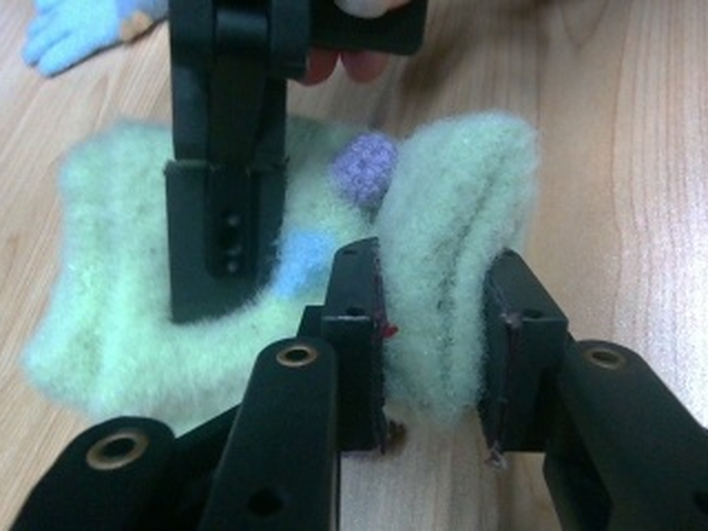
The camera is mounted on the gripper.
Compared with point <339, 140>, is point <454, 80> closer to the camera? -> no
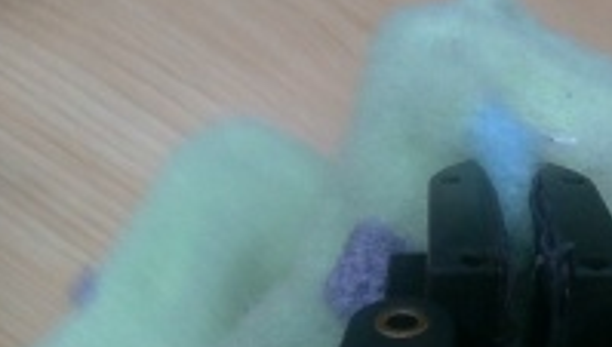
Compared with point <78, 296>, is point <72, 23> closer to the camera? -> no
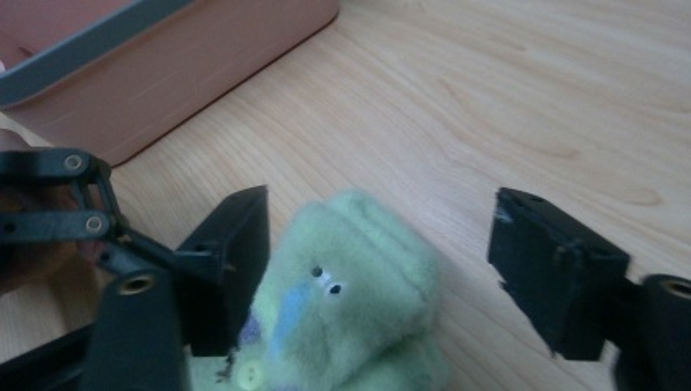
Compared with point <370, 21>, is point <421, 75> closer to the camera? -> yes
